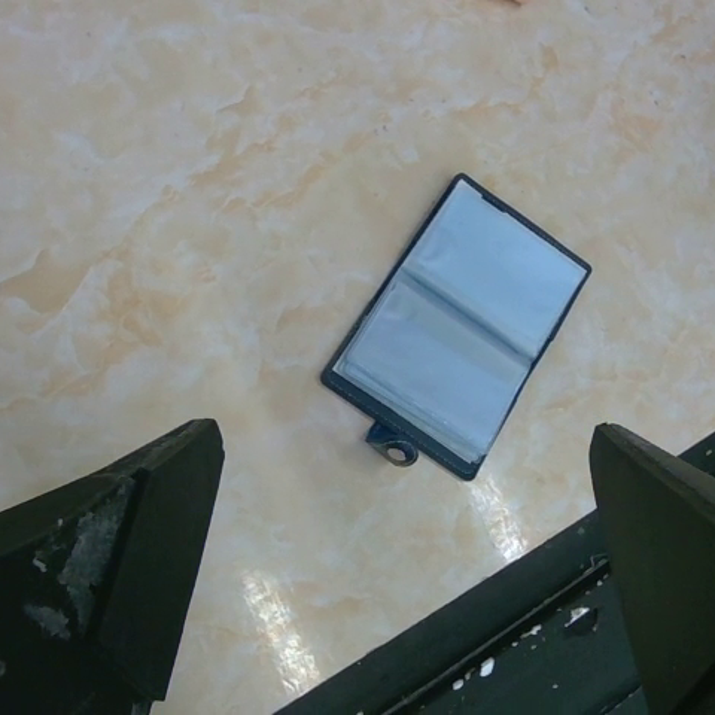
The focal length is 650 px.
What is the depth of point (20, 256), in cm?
32.1
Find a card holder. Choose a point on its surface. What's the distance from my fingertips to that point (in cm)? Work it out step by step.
Where the fingertips would meet: at (400, 441), depth ≈ 14.9 cm
Card holder: at (456, 347), depth ≈ 36.9 cm
Ahead = object depth - fingertip depth = 36.9 - 14.9 = 22.0 cm
Right of the fingertips ≈ 3.2 cm
Down from the fingertips ≈ -2.5 cm
Total distance = sqrt(ahead^2 + right^2 + down^2) = sqrt(22.0^2 + 3.2^2 + (-2.5)^2) = 22.4 cm
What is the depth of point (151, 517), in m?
0.11
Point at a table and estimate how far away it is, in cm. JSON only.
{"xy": [57, 224], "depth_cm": 32.9}
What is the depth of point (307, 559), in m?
0.33
